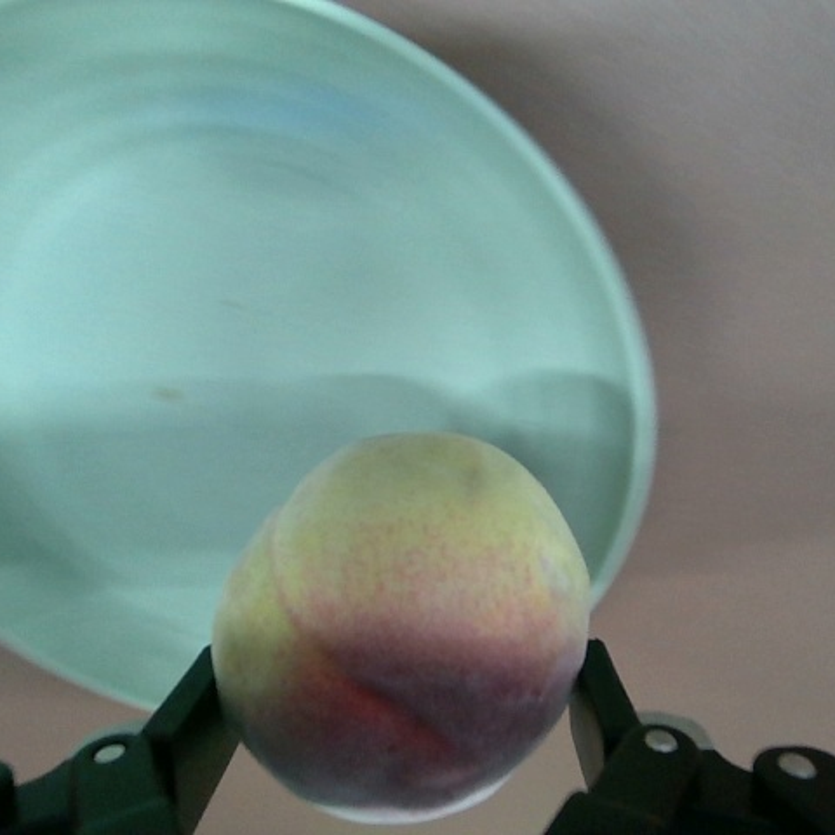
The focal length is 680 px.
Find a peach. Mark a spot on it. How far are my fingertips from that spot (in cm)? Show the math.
Where the fingertips would meet: pixel (405, 665), depth ≈ 16.4 cm
Peach: pixel (400, 627), depth ≈ 11.7 cm
Forward = object depth - fingertip depth = 11.7 - 16.4 = -4.7 cm
Right of the fingertips ≈ 0.2 cm
Down from the fingertips ≈ -2.4 cm
Straight-line distance = √(forward² + right² + down²) = √((-4.7)² + 0.2² + (-2.4)²) = 5.3 cm
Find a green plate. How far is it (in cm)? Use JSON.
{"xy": [211, 242], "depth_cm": 17.1}
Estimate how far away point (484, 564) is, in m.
0.12
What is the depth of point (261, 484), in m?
0.20
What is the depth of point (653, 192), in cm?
16.3
